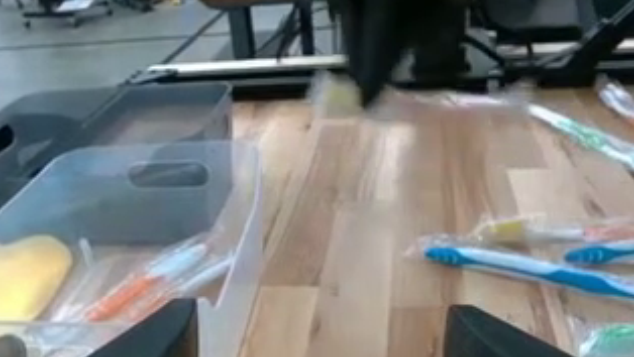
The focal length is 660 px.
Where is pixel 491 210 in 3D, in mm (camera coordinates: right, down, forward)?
(125, 24, 483)

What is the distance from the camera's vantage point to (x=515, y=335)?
0.092 metres

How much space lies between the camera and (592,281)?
1.243 ft

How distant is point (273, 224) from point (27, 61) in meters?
4.151

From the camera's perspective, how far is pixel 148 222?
1.526 feet

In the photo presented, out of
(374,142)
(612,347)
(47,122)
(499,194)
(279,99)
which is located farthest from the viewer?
(279,99)

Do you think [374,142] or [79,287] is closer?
[79,287]

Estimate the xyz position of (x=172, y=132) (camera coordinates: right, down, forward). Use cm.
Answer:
(-12.8, -4.1, 57.6)

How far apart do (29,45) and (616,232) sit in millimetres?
4739

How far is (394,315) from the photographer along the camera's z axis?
376 millimetres

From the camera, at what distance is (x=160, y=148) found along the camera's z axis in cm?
44.9

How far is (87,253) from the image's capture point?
18.40 inches

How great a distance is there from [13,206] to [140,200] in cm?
8.9

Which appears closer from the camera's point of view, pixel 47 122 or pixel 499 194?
pixel 499 194

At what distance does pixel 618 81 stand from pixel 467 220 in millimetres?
344

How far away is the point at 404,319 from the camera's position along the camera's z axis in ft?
1.218

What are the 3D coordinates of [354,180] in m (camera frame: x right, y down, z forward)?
(0.030, 0.002, 0.551)

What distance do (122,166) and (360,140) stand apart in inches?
9.96

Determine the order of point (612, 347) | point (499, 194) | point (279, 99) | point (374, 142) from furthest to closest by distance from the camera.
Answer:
point (279, 99) → point (374, 142) → point (499, 194) → point (612, 347)

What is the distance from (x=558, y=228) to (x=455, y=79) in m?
0.321

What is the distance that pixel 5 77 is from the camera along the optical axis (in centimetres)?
385.3

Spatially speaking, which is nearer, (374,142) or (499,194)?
(499,194)

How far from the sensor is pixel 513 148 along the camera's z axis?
0.586 m
